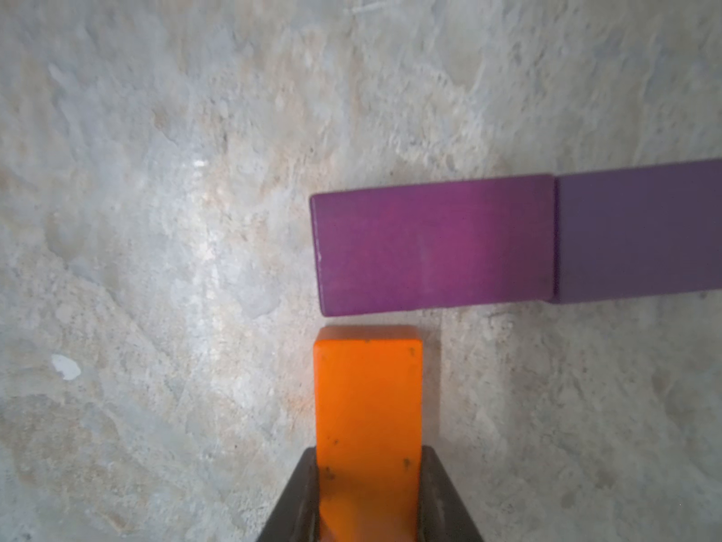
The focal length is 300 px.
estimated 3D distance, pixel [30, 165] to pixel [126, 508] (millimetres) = 108
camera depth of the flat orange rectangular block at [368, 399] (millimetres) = 80
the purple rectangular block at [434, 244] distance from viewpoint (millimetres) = 79
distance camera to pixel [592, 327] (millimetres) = 96
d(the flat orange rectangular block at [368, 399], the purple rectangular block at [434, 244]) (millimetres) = 42
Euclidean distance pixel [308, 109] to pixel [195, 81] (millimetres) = 33
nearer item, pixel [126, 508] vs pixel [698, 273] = pixel [698, 273]
